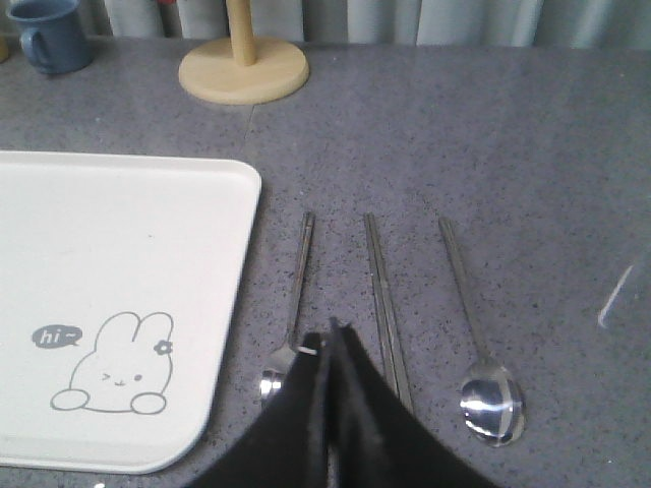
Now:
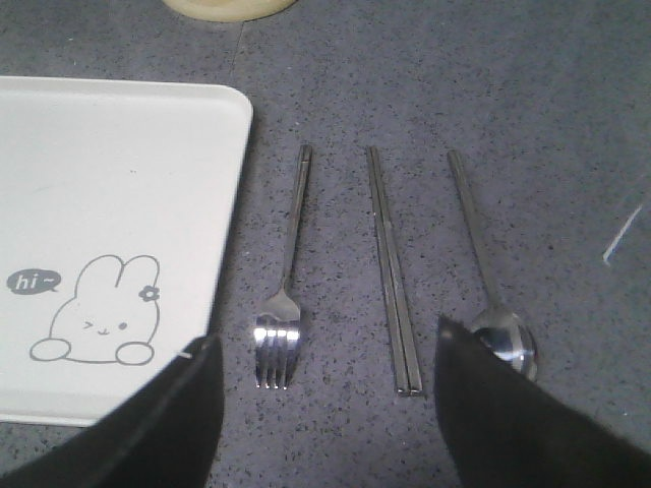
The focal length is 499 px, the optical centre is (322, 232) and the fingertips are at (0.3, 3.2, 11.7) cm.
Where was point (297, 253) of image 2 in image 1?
[301, 310]
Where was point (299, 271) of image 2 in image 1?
[302, 327]
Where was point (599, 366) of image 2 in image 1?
[584, 416]
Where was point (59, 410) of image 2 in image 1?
[77, 456]
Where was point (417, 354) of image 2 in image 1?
[413, 404]
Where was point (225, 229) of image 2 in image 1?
[234, 288]
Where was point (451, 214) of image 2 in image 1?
[442, 274]
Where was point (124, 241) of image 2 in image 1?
[141, 299]
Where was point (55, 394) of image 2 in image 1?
[73, 442]
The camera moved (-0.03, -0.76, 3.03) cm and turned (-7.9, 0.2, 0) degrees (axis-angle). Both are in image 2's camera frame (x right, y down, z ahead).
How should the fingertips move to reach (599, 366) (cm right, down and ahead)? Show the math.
Match in image 1: (584, 416)
Lens distortion: small
With the camera's turn undone = (584, 416) rotated by (7.9, -0.2, 0) degrees = (571, 341)
Shift in x = 571 - 599 = -28 px
Pixels from centre = 571 - 322 = 249 px
Depth = (focal length * move right - pixels from centre * move ahead) / shift = (499 * (-0.03) - 249 * 3.03) / (-28) = (-14.97 - 754.47) / (-28) = -769.44 / (-28) = 27.5 cm
Right of the camera: about 15.1 cm
Down from the camera: about 7.3 cm
From the fingertips = (right, down, depth) - fingertips = (15.1, 7.3, 27.5) - (0.3, 3.2, 11.7) = (14.8, 4.1, 15.8) cm
Between the fingers? no
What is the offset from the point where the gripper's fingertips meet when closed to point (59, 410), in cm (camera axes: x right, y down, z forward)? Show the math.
Match in image 1: (77, 456)
Lens distortion: small
With the camera's turn undone = (77, 456) rotated by (7.9, -0.2, 0) degrees = (87, 378)
Shift in y = 378 - 410 = -32 px
Pixels from centre = 378 - 232 = 146 px
Depth = (focal length * move down - pixels from centre * move ahead) / shift = (499 * (-0.76) - 146 * 3.03) / (-32) = (-379.24 - 442.38) / (-32) = -821.62 / (-32) = 25.7 cm
Right of the camera: about -13.4 cm
Down from the camera: about 9.1 cm
From the fingertips = (right, down, depth) - fingertips = (-13.4, 9.1, 25.7) - (0.3, 3.2, 11.7) = (-13.7, 5.9, 14.0) cm
Between the fingers? no
